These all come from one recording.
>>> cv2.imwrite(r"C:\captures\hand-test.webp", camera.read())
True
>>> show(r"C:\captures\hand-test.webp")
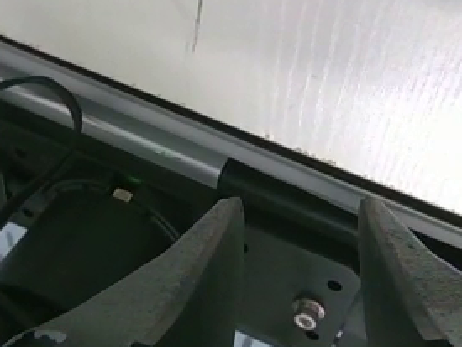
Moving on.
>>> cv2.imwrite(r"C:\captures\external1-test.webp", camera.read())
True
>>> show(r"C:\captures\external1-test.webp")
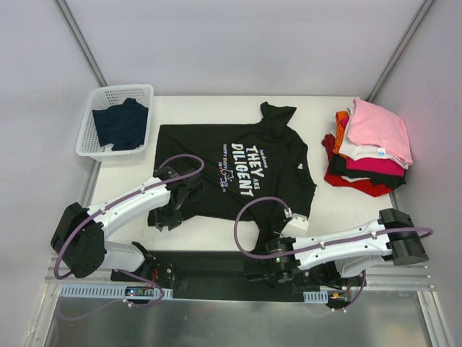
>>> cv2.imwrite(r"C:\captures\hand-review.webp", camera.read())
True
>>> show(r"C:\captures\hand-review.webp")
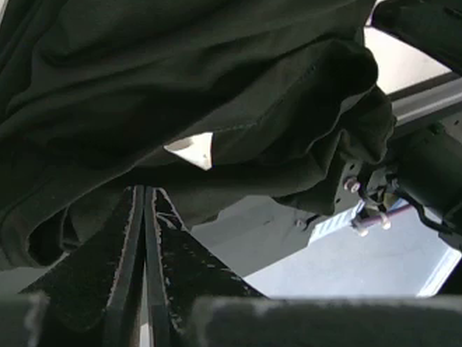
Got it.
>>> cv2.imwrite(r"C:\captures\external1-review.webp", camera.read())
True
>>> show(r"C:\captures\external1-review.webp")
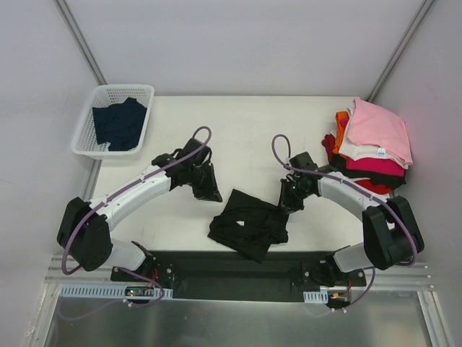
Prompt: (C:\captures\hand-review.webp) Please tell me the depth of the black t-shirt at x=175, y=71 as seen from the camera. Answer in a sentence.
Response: The depth is 21.7 centimetres.

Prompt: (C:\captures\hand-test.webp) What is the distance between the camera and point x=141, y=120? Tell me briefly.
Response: 25.8 centimetres.

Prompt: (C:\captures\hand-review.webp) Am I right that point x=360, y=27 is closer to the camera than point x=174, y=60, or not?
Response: no

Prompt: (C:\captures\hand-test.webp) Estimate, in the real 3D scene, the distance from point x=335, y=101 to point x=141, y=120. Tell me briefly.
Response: Around 8.3 centimetres, point to point.

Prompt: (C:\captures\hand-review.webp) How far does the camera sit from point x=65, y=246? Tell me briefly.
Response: Around 22.4 centimetres.

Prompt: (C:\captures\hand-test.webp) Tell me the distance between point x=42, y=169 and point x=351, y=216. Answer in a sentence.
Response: My estimate is 13.5 centimetres.

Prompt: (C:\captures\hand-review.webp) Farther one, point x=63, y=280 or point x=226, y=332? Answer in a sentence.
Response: I'd go with point x=63, y=280.

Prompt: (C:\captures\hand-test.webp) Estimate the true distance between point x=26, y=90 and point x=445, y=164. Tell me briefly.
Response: About 16.5 centimetres apart.

